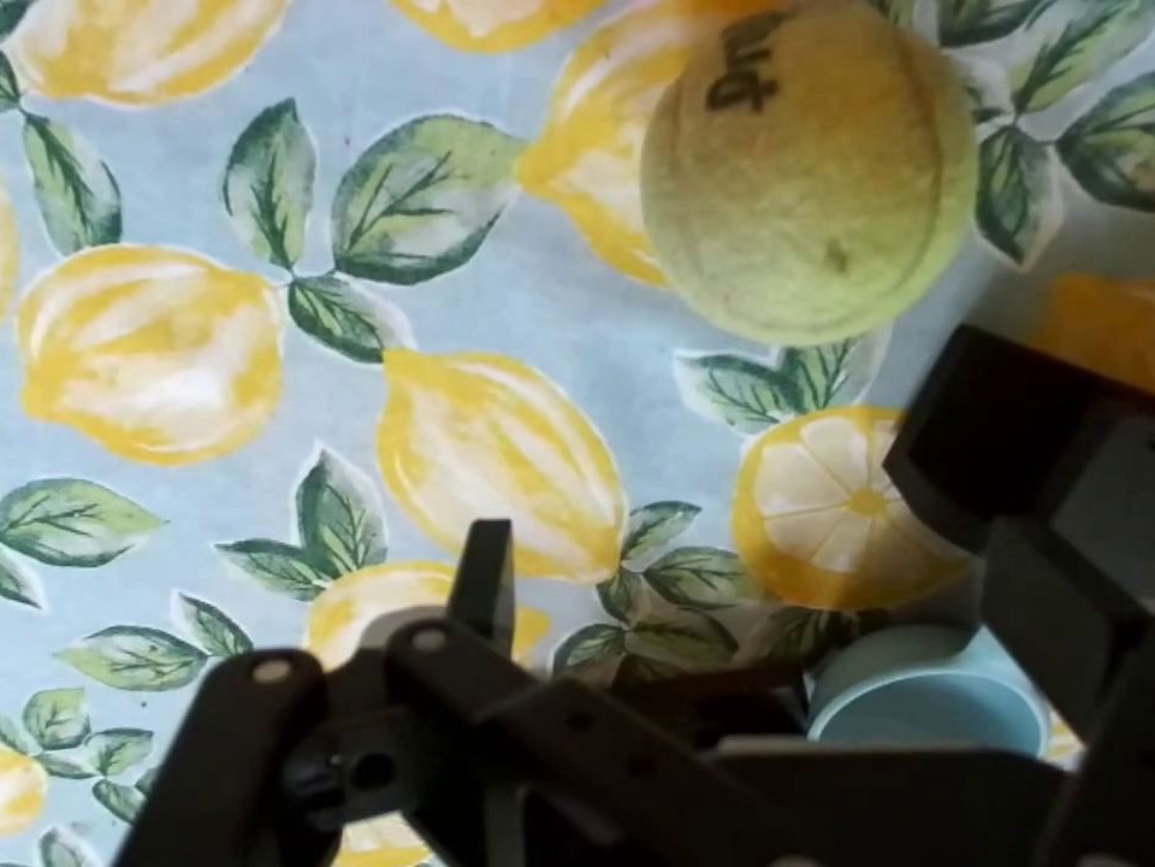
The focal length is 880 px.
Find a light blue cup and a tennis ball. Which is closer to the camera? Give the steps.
Light blue cup: pixel (923, 688), depth ≈ 27.9 cm
Tennis ball: pixel (810, 166), depth ≈ 15.3 cm
Comparison: 15.3 < 27.9
Answer: tennis ball
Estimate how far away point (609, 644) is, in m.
0.303
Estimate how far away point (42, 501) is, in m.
0.286
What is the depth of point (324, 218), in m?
0.230
